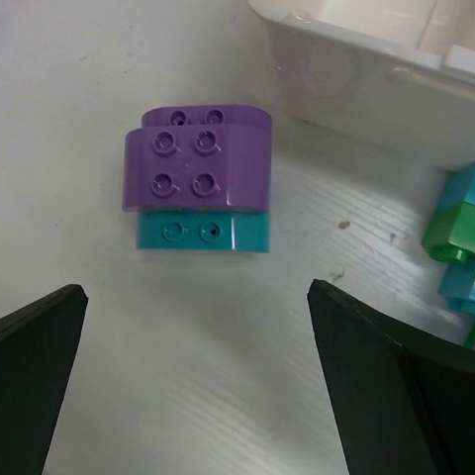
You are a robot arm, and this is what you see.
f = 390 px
Is the purple brick seen at [191, 165] beyond where the jaws end up after a 4.9 cm advance along their pointing direction? True or false?
Answer:
false
Determine the axial distance between the fingertips and the green brick seen at [463, 232]. I need it in centimeters.
Answer:
2.6 cm
Which way should the end effector shift to line up with the teal rounded brick seen at [231, 232], left or right?
Answer:
right
Is the teal rounded brick seen at [231, 232] still farther away than 6 cm along the line the tool tip is pointing? True or false?
Answer:
false
